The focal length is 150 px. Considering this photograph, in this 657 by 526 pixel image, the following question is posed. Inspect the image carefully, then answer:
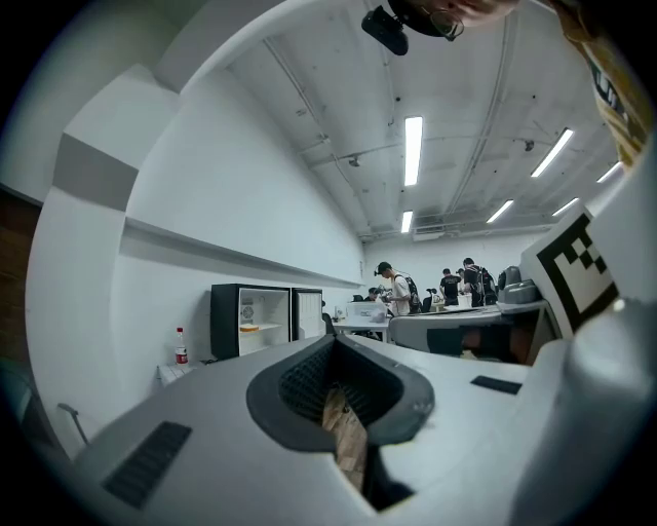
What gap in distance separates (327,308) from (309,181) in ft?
6.558

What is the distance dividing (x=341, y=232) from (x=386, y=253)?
2.412m

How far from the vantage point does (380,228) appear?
4484 millimetres

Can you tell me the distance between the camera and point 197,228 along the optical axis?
0.700 meters

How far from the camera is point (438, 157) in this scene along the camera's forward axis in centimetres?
210.3

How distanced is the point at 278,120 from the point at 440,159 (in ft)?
8.867

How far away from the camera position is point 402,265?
4.593 m

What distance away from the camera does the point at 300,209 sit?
1.760 metres

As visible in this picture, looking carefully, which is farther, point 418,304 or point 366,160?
point 366,160

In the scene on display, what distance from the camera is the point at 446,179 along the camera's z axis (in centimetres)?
257.1

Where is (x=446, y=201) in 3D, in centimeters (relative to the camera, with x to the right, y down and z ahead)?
(298.6, -152.5, 329.1)

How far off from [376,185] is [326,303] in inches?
94.23

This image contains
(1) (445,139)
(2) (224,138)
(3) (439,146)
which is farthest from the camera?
(3) (439,146)

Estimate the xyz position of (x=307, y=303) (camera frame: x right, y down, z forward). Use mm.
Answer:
(-168, 321, 1141)

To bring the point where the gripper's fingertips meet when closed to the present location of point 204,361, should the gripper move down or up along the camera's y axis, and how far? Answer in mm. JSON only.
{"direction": "down", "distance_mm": 555}

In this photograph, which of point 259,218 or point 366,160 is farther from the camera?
point 366,160

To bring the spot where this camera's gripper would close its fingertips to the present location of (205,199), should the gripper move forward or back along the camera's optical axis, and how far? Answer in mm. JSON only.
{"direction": "forward", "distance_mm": 636}

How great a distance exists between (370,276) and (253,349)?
171.03 inches

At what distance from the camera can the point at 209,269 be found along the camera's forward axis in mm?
880

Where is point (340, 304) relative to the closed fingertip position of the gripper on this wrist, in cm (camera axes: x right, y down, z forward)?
(20.7, 82.4, 294.4)

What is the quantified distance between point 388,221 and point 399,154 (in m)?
2.173

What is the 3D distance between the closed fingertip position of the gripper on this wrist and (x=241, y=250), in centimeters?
107.5

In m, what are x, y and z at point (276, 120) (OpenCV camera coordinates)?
(-0.610, -1.621, 1.370)

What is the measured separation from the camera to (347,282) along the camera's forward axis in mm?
3176

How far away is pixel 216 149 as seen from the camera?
778mm

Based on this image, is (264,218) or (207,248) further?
(264,218)

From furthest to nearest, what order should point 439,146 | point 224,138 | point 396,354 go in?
point 439,146
point 224,138
point 396,354
